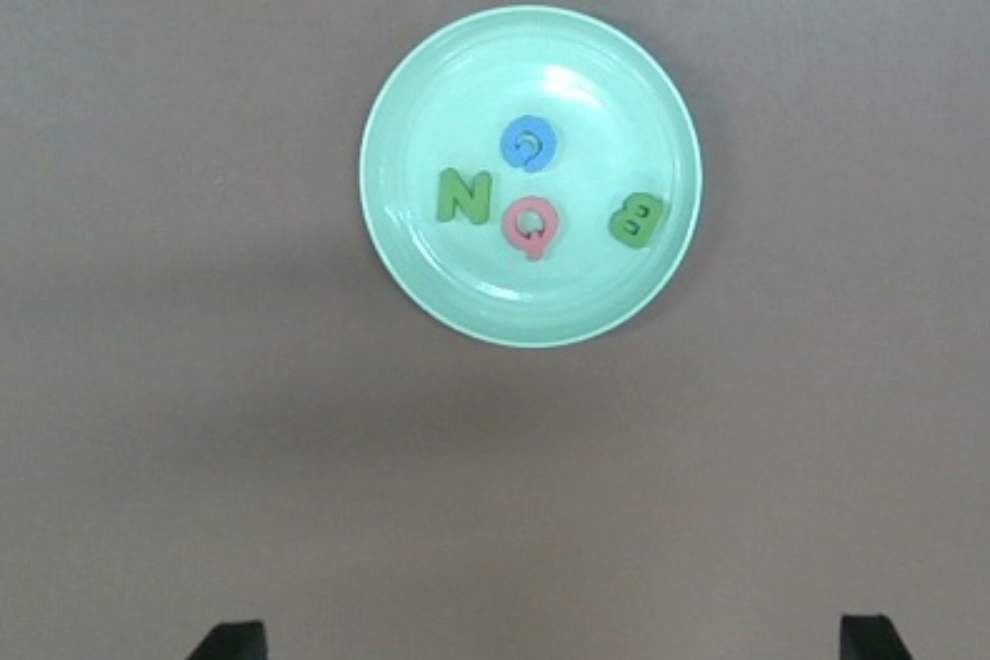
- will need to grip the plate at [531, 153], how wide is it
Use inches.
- Looks like 7.8 in.
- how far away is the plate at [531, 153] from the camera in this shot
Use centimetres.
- 57.8 cm from the camera.
